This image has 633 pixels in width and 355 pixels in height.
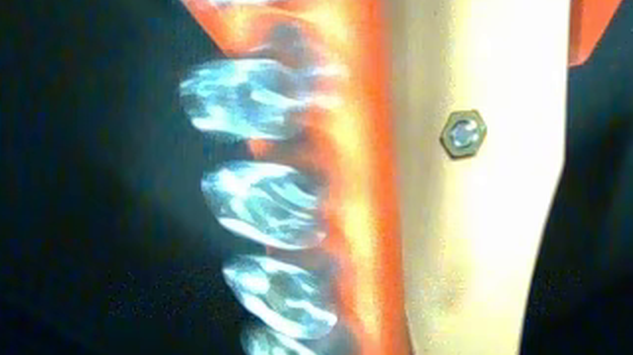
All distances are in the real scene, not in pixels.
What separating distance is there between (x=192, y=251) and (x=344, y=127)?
0.245ft

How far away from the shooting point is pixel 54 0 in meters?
0.111

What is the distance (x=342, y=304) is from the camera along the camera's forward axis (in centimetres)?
8.4

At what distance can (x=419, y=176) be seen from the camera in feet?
0.310

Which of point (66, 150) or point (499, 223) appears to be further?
point (66, 150)

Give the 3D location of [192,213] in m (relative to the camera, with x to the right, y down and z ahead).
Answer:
(-0.026, 0.008, 0.137)

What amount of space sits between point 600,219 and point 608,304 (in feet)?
0.071

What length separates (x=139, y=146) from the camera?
127mm

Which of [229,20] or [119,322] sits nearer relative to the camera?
[229,20]

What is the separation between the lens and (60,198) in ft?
0.428

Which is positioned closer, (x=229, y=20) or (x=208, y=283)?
(x=229, y=20)

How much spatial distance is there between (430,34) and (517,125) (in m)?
0.020

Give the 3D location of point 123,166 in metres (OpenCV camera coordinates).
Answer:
(-0.038, -0.002, 0.129)

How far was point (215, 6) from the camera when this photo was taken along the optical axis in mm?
78

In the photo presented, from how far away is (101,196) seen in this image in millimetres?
132

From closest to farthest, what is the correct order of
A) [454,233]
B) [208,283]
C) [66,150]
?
[454,233], [66,150], [208,283]

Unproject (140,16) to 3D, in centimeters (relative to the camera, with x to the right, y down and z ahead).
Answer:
(-3.0, -2.7, 11.4)

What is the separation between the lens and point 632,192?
5.92 inches

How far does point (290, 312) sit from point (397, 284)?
1.5cm

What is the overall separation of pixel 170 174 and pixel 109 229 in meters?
0.018

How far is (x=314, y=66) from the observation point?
7.7cm

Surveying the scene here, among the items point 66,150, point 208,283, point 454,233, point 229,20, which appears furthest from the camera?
point 208,283
